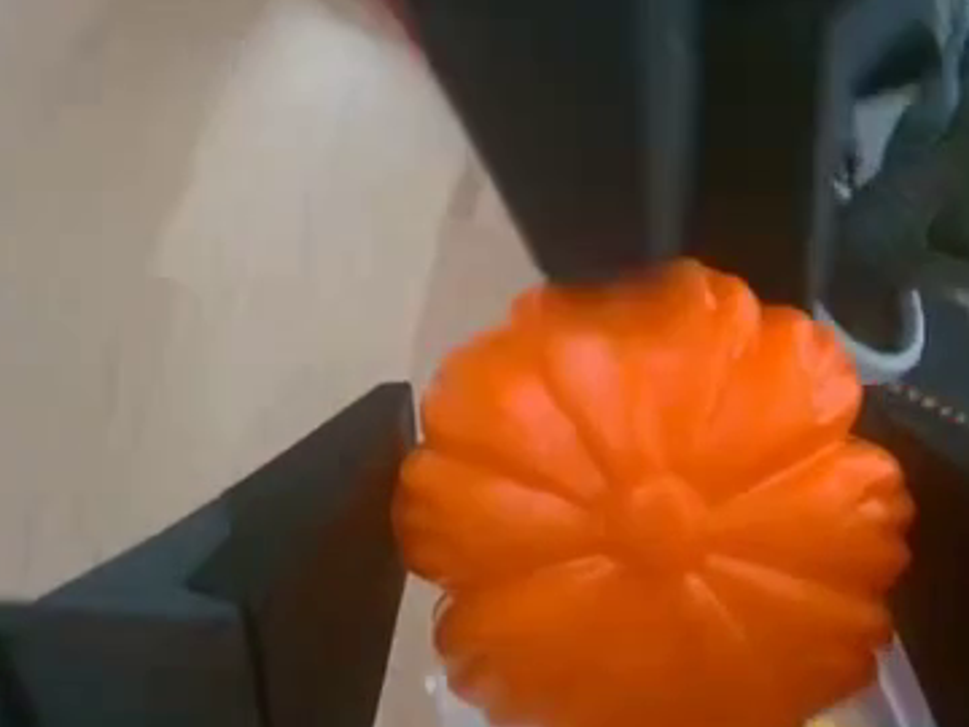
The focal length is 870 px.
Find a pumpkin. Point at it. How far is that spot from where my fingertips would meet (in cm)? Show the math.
Where the fingertips would meet: at (614, 426), depth ≈ 10.9 cm
Pumpkin: at (655, 515), depth ≈ 8.1 cm
Forward = object depth − fingertip depth = 8.1 − 10.9 = -2.8 cm
Right of the fingertips ≈ 0.1 cm
Down from the fingertips ≈ 0.4 cm
Total distance = √(forward² + right² + down²) = √((-2.8)² + 0.1² + 0.4²) = 2.8 cm
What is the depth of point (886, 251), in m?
0.350
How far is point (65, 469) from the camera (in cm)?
23.5
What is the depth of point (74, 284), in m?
0.258
